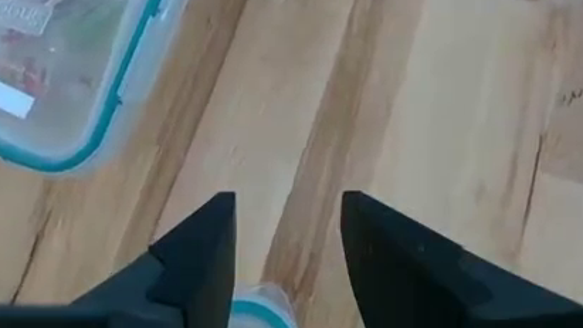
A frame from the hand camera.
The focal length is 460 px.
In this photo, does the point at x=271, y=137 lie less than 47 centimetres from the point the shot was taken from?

yes

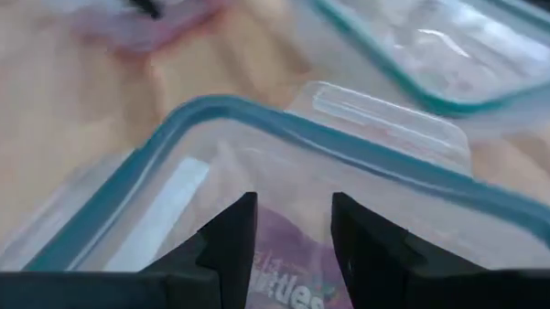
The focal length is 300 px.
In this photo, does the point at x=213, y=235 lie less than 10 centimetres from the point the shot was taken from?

yes

